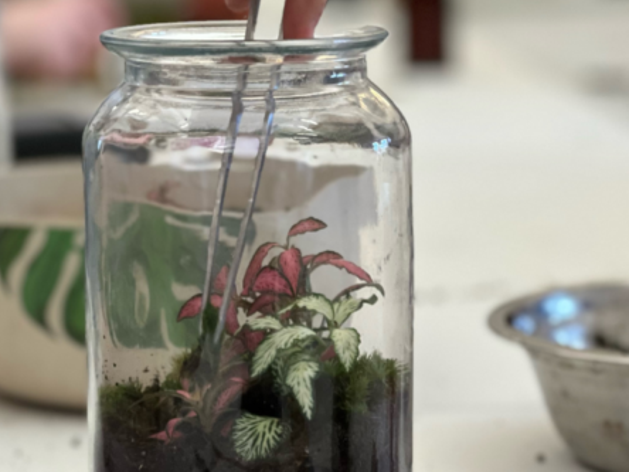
- How far into the scene is the leaf patterned bowl at (9, 274), counting from the camera?
- 80.5 centimeters.
- So how far away from us is the surface at (210, 80) in this picture?
- 64.8 centimeters.
- In this picture, how far from the camera is the metal tweezers at (228, 156)?
- 65.8 centimeters.
- For my depth test, please say which of the surface at (581, 306) and the surface at (250, 336) is the farther object.
- The surface at (581, 306).
- From the camera's point of view, is the jar mouth at (234, 41) more than 30 centimeters away? (Y/N)
- Y.
- How far back from the lens is the surface at (231, 275)?
- 64.6 centimeters.
